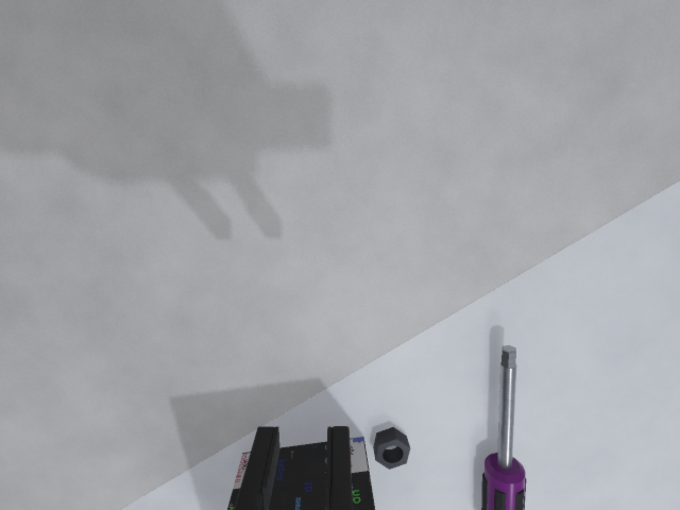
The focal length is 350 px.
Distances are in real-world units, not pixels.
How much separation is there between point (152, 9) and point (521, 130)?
0.179 m

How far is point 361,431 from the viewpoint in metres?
0.216

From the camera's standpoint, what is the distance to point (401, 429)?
0.714 feet

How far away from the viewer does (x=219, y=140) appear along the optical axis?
17.0cm

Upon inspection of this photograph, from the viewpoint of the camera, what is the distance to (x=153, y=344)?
19.5 cm

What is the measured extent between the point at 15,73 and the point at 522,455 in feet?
1.128

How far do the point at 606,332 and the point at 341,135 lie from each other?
0.190 m

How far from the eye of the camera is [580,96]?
0.173 m

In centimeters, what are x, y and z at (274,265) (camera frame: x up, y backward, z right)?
(-0.5, -18.7, -3.5)

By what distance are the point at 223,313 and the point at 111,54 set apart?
0.435 ft

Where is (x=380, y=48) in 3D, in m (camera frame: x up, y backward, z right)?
(0.095, -0.163, 0.019)

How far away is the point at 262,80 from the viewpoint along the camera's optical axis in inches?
6.45

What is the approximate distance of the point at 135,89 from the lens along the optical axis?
0.162 m

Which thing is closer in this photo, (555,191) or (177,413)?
(555,191)

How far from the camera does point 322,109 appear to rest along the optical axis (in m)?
0.168

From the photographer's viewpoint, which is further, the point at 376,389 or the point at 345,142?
the point at 376,389

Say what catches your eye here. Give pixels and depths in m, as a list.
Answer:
- screwdriver (502, 464): 0.210 m
- nut (393, 454): 0.217 m

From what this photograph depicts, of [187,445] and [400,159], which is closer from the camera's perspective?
[400,159]
